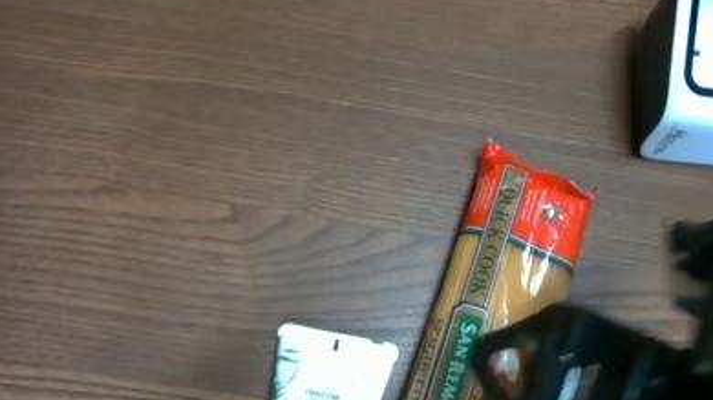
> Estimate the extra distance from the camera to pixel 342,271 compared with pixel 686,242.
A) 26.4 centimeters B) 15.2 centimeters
B) 15.2 centimeters
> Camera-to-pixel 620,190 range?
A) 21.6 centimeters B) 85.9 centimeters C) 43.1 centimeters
C) 43.1 centimeters
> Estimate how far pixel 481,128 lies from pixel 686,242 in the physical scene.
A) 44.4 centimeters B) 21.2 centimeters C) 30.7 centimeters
B) 21.2 centimeters
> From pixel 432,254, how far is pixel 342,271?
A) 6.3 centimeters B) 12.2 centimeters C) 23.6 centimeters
A) 6.3 centimeters
